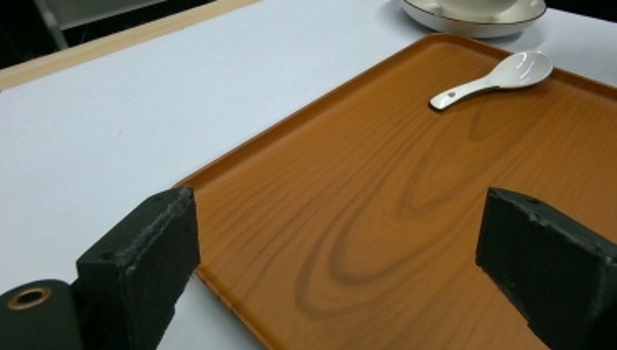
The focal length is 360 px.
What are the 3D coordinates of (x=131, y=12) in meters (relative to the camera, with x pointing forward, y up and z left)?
(1.631, 0.738, 0.806)

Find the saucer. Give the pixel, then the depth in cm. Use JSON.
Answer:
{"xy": [480, 28], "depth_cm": 39.9}

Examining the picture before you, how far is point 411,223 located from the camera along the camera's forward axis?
23.3 cm

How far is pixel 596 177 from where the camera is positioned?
0.870ft

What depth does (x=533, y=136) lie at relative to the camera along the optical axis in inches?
11.75

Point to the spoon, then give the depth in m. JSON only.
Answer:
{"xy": [499, 75], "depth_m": 0.345}

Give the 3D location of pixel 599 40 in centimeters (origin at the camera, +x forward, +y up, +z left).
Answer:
(42.6, 15.9, -34.5)

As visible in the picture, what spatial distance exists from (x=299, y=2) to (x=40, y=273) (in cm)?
44.3

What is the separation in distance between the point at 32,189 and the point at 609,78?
1.738ft

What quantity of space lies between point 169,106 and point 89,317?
0.29 meters

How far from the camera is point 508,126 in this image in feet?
1.00

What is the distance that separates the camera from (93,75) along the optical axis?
36.2 centimetres

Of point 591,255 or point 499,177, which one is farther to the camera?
point 499,177

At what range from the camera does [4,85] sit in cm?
37.5

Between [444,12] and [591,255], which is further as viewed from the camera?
[444,12]

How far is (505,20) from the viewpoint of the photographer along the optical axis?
1.415 ft

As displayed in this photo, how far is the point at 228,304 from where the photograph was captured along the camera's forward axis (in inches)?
7.08

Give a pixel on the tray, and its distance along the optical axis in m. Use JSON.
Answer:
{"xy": [386, 215], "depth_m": 0.237}

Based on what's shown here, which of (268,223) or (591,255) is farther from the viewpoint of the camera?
(268,223)

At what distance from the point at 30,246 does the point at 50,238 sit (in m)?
0.01
